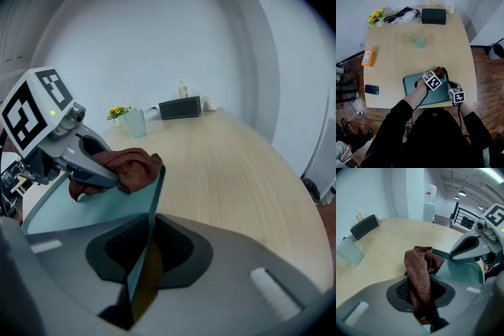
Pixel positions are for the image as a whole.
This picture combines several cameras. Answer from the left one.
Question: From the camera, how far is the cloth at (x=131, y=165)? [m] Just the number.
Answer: 0.154

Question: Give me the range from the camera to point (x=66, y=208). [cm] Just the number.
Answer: 13.0

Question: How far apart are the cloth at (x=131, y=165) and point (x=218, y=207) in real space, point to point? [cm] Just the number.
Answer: 13.9

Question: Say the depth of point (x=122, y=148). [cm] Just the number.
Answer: 31.7

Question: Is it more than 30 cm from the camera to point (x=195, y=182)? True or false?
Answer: false

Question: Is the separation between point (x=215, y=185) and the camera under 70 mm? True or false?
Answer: false

